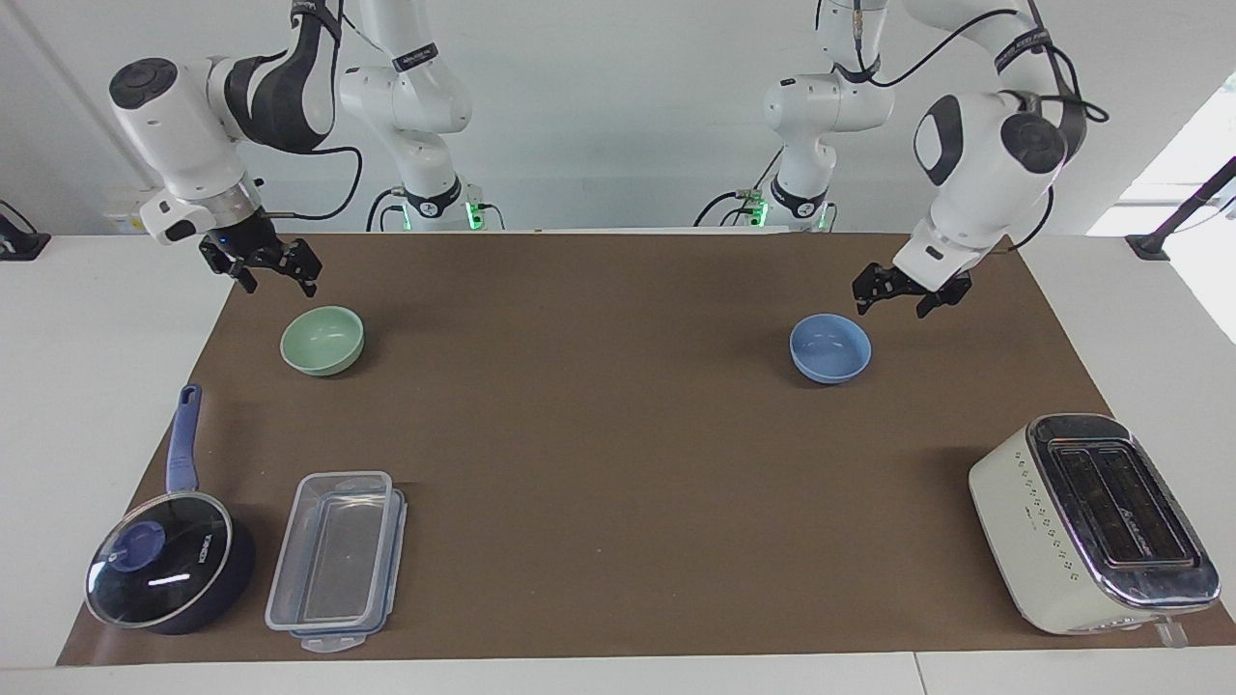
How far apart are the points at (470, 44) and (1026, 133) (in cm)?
135.2
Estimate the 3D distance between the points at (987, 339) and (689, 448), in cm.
61.9
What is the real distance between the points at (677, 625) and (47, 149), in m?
2.19
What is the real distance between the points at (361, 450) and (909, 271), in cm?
83.9
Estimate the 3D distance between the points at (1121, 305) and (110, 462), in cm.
182.7
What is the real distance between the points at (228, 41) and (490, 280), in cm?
102.7
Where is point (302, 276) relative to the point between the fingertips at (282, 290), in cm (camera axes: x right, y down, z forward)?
5.5, -1.5, -4.6
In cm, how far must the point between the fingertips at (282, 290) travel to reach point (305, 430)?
23.4
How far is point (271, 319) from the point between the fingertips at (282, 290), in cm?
24.2
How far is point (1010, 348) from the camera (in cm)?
109.9
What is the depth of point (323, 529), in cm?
86.9
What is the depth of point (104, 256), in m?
1.18
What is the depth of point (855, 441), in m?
0.97
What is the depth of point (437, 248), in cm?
121.5
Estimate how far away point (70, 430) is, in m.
0.96
